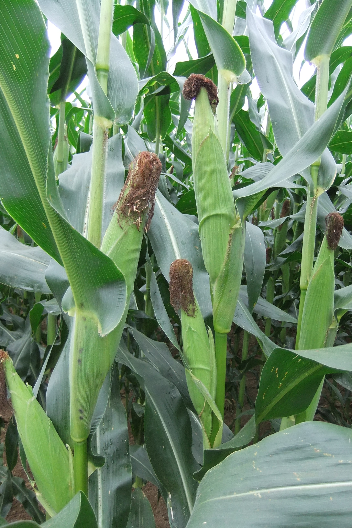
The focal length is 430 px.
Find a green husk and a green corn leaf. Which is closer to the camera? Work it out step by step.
Green husk: pixel (127, 262), depth: about 41.4 cm
Green corn leaf: pixel (283, 93), depth: about 59.8 cm
Compare the depths: 41.4 < 59.8
Answer: green husk
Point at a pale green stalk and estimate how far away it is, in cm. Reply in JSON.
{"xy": [314, 196], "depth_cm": 56.1}
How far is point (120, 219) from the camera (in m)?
0.415
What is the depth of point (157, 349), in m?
0.641
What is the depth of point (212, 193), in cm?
47.6
